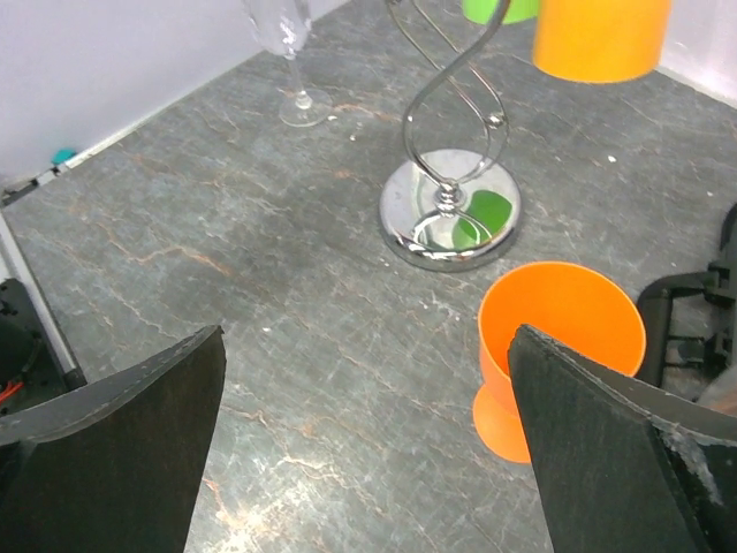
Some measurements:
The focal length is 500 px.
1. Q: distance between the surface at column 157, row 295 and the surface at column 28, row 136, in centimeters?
About 34.5 cm, straight-line.
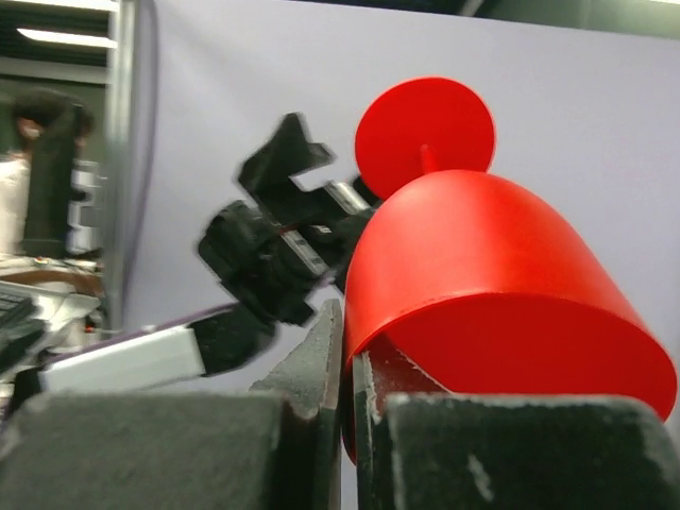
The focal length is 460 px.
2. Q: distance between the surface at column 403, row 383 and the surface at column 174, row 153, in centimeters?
About 78.5 cm, straight-line.
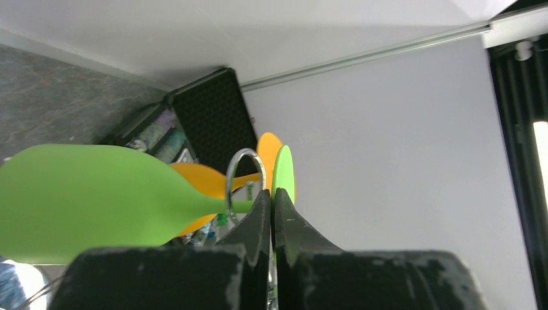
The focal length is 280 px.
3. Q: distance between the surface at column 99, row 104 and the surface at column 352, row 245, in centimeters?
About 83.9 cm, straight-line.
